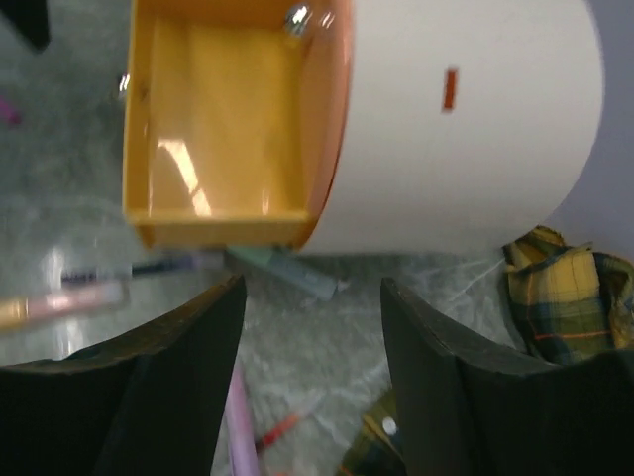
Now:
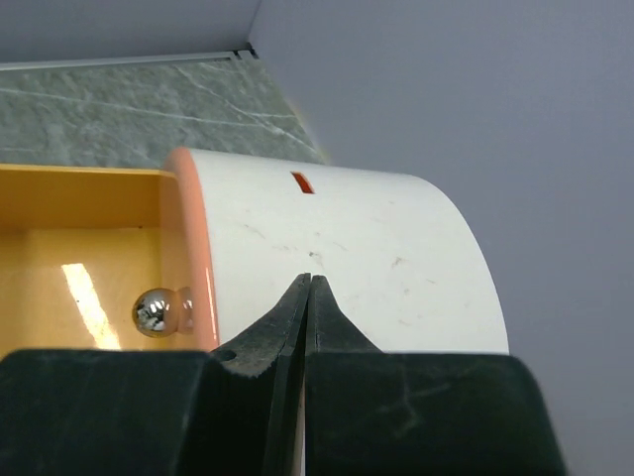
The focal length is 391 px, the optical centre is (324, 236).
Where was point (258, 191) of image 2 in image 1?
out of view
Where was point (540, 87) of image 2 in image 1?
out of view
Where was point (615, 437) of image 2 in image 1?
out of view
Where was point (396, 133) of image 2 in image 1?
out of view
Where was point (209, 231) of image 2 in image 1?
out of view
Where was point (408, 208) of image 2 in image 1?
out of view
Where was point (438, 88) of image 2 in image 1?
out of view
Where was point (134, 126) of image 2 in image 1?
out of view
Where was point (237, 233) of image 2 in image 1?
out of view
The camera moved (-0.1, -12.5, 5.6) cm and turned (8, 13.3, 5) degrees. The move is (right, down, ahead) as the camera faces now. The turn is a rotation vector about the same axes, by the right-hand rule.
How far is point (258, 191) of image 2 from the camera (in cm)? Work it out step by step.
Same point in image 1: out of view, so can't triangulate
Depth by eye ~ 19.0 cm
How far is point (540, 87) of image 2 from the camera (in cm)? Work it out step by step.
Same point in image 1: out of view, so can't triangulate
Depth by eye ~ 33.7 cm
